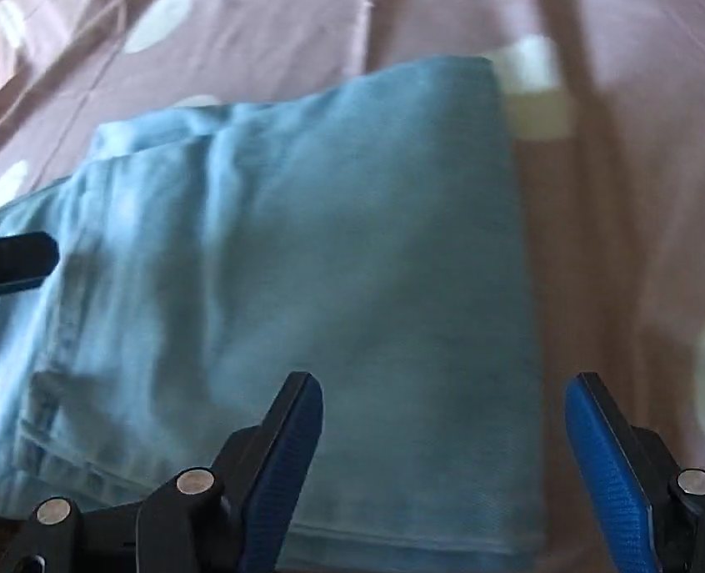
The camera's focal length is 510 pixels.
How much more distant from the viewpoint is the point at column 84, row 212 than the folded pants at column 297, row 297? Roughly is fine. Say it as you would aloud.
seven centimetres
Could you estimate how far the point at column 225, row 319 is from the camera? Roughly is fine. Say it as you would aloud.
nineteen centimetres
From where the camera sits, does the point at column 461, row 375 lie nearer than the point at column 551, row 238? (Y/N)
Y
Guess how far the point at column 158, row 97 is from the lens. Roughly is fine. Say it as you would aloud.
thirty-one centimetres
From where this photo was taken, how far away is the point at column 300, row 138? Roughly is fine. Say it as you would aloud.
twenty centimetres
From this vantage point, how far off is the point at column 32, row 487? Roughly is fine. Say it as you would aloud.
nineteen centimetres
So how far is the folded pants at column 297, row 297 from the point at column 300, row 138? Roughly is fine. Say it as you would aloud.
seven centimetres
